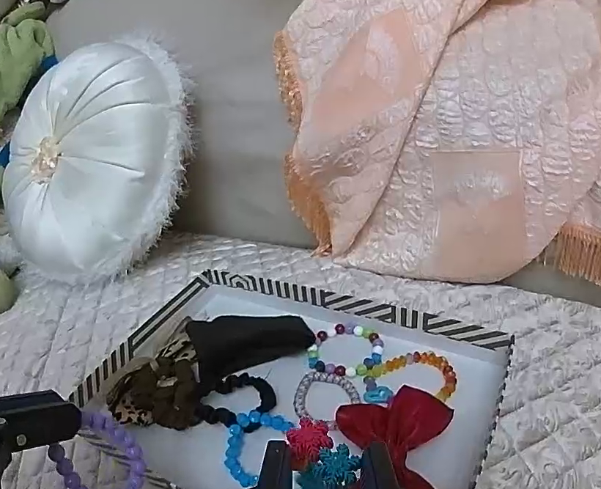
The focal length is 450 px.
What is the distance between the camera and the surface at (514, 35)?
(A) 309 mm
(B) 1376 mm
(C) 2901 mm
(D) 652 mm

(A) 309 mm

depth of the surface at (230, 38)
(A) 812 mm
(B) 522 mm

(B) 522 mm

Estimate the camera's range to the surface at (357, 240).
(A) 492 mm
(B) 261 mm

(A) 492 mm

